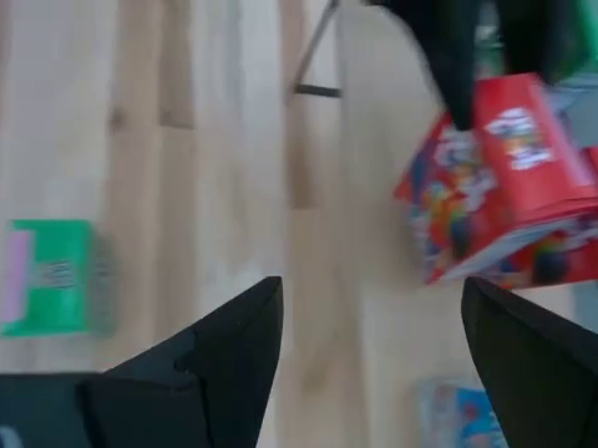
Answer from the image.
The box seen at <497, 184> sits four inches from the gripper's fingertips.
